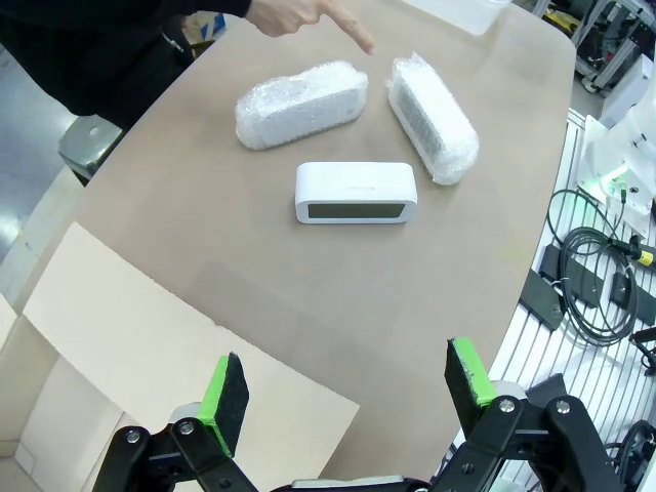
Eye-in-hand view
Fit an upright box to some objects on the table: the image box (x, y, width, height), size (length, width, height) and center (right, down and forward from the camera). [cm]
- white digital clock: [295, 162, 122, 62]; [13.2, 5.2, 7.1]; [3.0, -5.7, 42.8] cm
- bubble wrapped package: [388, 54, 91, 130]; [17.6, 6.0, 8.2]; [13.1, -16.1, 46.0] cm
- bubble wrapped package: [236, 61, 132, 89]; [17.2, 5.8, 8.0]; [-3.5, -17.8, 46.0] cm

